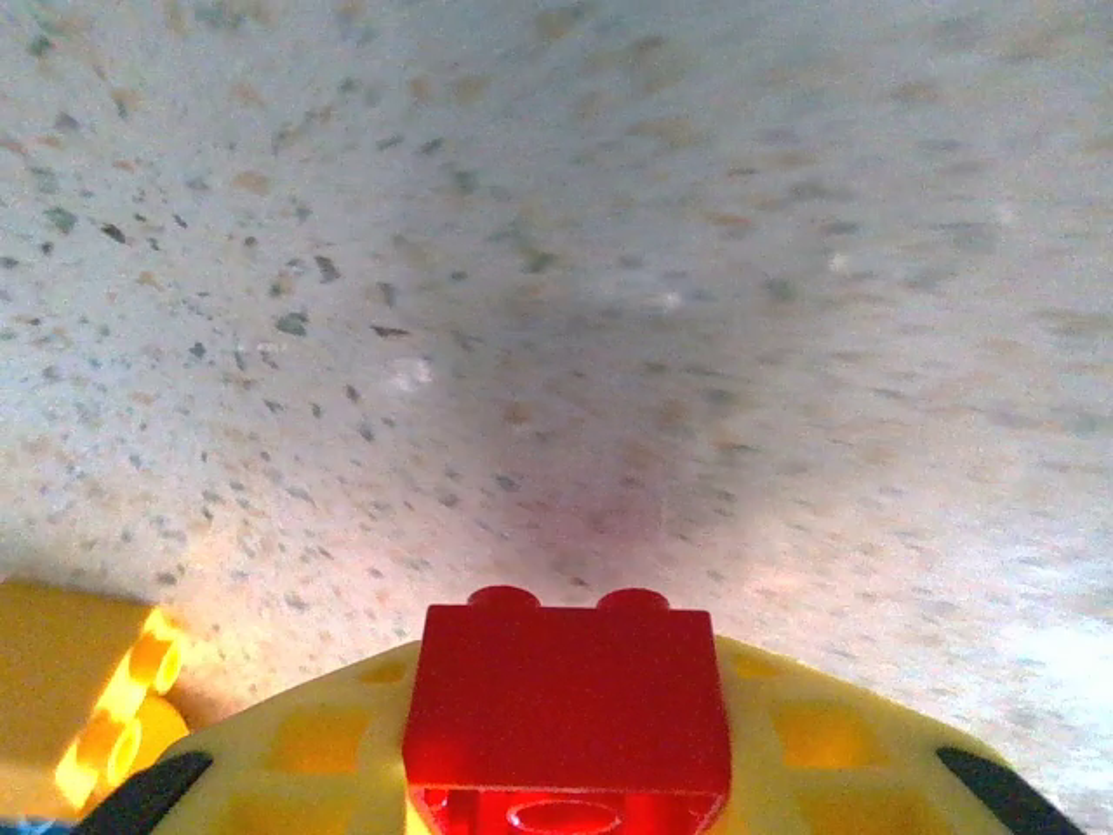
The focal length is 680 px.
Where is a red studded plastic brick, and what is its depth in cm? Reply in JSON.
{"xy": [562, 721], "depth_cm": 7.0}
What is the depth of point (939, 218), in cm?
6.7
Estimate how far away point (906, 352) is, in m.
0.078
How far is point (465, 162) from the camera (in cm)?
6.7
